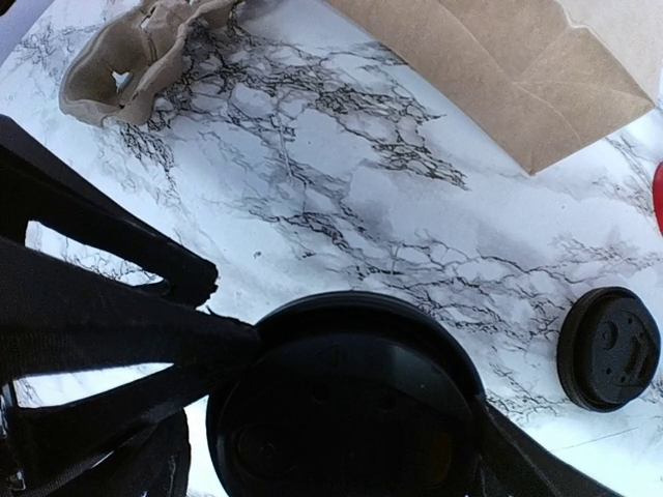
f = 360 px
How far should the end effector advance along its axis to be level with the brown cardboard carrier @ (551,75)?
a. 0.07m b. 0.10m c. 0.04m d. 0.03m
b

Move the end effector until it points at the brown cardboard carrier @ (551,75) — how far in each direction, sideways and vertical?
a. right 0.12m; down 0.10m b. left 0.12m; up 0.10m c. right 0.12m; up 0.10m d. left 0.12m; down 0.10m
c

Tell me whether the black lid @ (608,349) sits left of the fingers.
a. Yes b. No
b

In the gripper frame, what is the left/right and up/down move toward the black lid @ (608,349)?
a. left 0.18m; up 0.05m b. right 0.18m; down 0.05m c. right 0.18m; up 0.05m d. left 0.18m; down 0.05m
b

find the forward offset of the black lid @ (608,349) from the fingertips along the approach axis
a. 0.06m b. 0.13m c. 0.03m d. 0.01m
a

